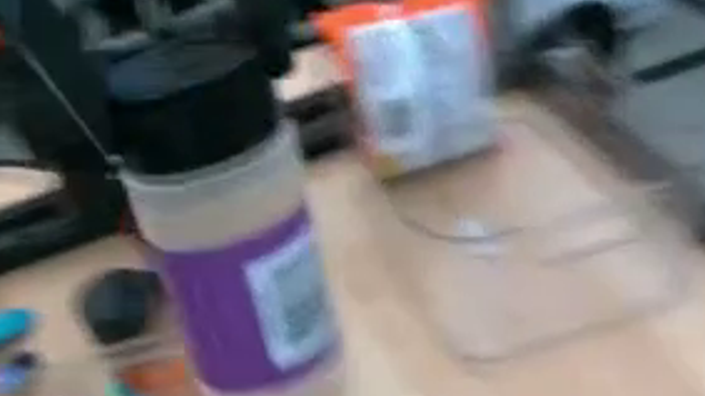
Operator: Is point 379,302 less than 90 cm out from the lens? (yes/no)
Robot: Yes
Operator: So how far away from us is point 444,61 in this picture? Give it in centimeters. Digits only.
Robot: 59.3
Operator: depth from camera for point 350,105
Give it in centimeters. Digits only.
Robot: 60.6
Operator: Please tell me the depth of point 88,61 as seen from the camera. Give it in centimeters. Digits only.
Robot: 19.5
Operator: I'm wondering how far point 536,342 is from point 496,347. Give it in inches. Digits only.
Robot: 0.9
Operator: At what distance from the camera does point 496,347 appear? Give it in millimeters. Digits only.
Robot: 500
